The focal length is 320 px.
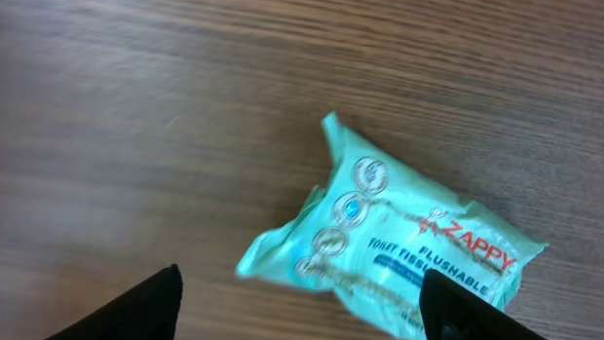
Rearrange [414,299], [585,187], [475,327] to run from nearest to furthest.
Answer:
[475,327], [414,299], [585,187]

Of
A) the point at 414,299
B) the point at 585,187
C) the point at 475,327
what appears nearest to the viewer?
the point at 475,327

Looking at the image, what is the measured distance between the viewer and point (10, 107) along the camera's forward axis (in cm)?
14.7

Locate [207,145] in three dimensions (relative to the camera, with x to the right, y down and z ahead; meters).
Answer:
(-0.045, -0.012, 0.152)

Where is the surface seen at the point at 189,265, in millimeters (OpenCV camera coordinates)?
(-59, 50, 166)

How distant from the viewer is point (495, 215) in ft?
0.453

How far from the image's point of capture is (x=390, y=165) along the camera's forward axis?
0.413 feet

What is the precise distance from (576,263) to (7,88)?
0.300m

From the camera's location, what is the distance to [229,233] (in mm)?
163

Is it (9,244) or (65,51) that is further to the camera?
(9,244)

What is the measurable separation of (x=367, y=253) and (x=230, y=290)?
82 mm

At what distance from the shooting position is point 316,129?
0.152 m

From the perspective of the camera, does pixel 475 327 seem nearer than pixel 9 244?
Yes

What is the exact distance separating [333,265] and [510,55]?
0.126 metres

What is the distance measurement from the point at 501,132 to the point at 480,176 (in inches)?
0.92

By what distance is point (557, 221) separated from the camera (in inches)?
6.47

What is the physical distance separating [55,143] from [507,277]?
21.7 cm

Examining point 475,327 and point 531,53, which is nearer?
point 475,327

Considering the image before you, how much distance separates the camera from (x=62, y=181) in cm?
15.5

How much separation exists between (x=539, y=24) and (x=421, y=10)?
0.055m

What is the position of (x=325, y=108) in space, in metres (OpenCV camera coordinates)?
(0.011, -0.029, 0.150)

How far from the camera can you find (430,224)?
0.131 metres

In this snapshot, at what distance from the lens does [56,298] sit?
0.169m
